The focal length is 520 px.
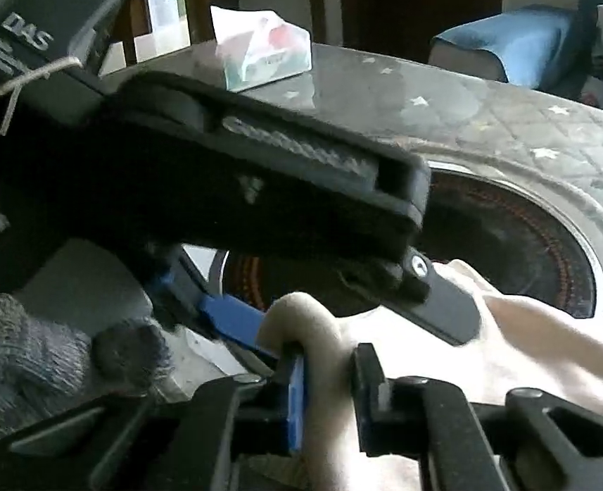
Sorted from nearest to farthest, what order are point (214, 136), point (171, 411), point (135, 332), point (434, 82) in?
point (171, 411) → point (214, 136) → point (135, 332) → point (434, 82)

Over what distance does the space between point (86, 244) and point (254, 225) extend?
0.050 m

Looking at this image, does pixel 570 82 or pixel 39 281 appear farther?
pixel 570 82

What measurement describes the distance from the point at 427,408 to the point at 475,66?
1278 millimetres

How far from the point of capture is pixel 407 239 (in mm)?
120

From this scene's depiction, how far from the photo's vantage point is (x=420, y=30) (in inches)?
90.27

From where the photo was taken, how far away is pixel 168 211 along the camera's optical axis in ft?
0.429

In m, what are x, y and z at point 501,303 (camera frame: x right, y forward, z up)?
(0.098, 0.243, -0.029)

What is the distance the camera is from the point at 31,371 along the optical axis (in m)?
0.114

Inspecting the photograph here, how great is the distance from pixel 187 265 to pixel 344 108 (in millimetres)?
353

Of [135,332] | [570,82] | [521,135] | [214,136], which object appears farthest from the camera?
[570,82]

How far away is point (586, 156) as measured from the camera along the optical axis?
0.400 metres

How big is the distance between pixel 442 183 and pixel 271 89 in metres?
0.277

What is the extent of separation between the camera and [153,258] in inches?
5.78

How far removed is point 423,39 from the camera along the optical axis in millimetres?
2303

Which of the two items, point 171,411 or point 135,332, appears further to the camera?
point 135,332

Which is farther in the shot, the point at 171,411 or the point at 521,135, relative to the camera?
the point at 521,135

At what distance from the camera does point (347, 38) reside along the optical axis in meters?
2.472

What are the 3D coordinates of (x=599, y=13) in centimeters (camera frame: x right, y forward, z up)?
(91.5, 130.5, 71.4)

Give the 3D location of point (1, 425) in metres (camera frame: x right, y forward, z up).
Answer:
(-0.075, 0.109, -0.045)

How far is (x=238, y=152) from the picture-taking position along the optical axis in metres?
0.115

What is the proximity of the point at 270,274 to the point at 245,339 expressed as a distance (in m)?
0.095

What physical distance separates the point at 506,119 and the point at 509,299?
11.51 inches
